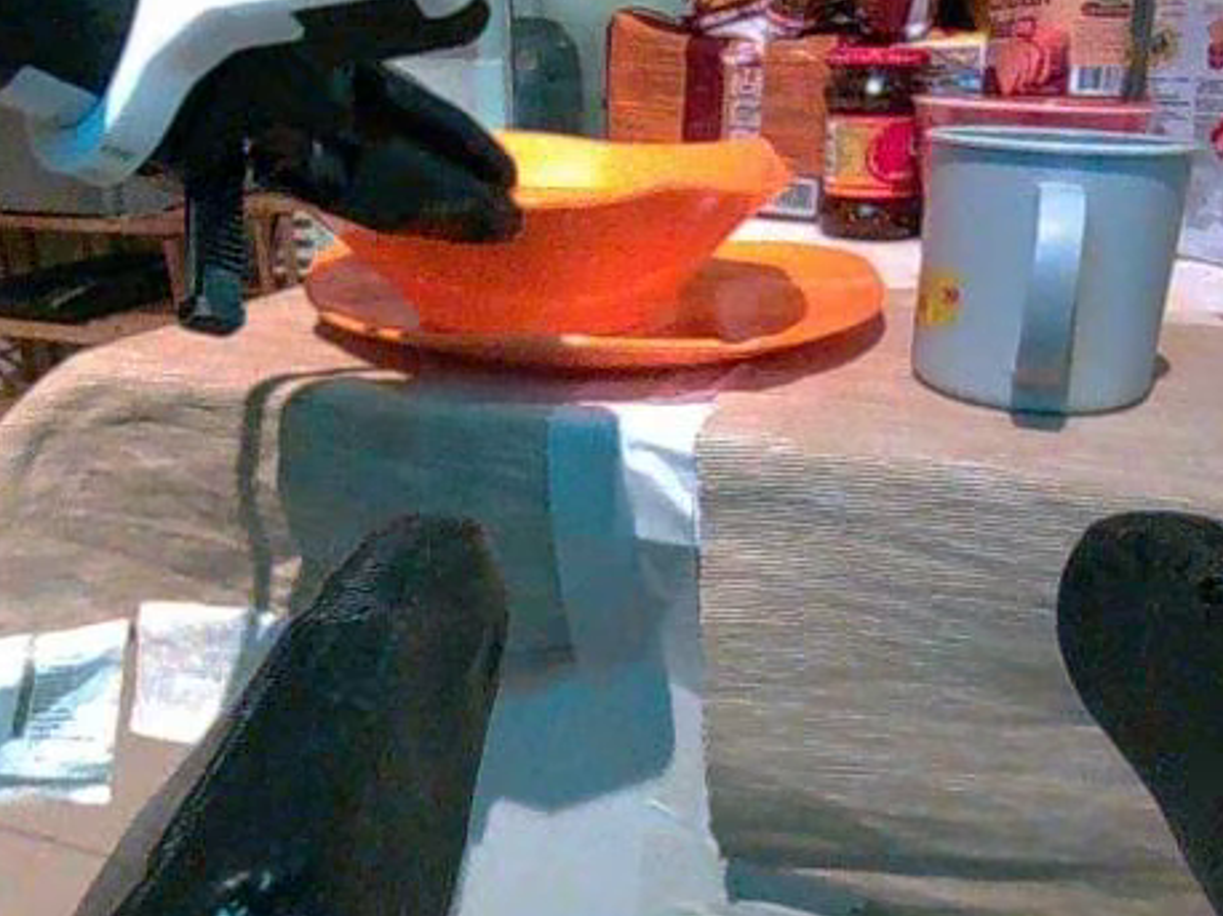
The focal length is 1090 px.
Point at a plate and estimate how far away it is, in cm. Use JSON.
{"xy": [767, 297], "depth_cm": 40.0}
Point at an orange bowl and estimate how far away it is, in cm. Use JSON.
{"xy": [602, 255], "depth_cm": 31.7}
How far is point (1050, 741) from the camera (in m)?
0.304
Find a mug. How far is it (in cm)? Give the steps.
Pixel: (1053, 228)
Endpoints: (1042, 413), (1060, 133)
Size in pixels = √((1060 - 1042)² + (413 - 133)²) = 281 px
Actual size ≈ 7.9 cm
Depth = focal length · actual size / size in pixels = 1090 · 7.9 / 281 = 30.6 cm
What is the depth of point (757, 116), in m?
0.672
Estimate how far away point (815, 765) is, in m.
0.318
